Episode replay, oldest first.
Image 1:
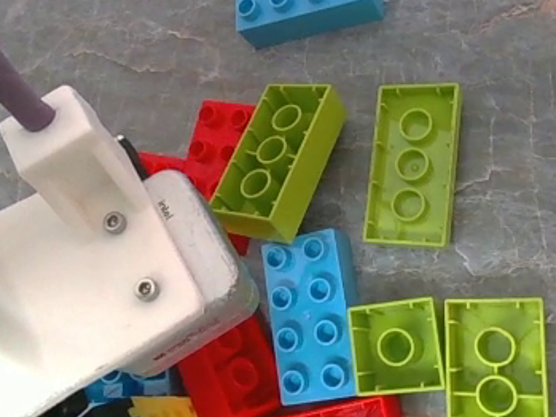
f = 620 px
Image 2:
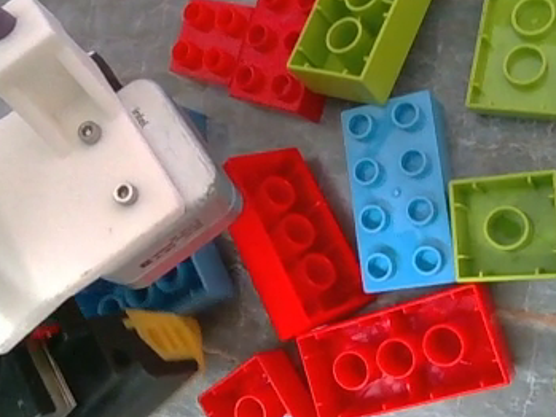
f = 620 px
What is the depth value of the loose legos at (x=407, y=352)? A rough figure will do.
204mm
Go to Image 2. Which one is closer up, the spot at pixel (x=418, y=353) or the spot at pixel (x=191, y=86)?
the spot at pixel (x=418, y=353)
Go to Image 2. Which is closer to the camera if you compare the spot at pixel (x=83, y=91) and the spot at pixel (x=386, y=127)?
the spot at pixel (x=83, y=91)
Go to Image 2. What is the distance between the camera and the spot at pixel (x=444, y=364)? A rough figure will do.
191mm
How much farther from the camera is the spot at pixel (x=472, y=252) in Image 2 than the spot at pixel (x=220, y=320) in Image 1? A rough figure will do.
29mm
